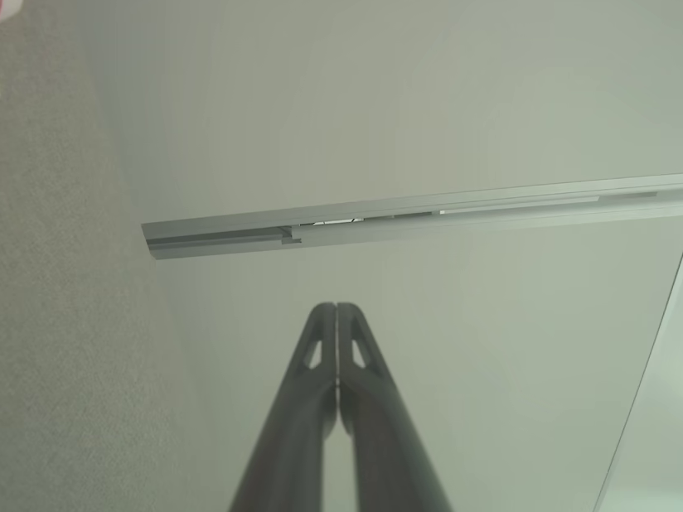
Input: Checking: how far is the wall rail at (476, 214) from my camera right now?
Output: 73.5 cm
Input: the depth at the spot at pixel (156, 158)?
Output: 63.8 cm
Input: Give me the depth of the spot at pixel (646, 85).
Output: 66.3 cm
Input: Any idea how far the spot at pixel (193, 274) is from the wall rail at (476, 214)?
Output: 51.9 cm
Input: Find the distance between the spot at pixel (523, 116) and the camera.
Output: 66.8 cm
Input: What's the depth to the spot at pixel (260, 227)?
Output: 69.8 cm
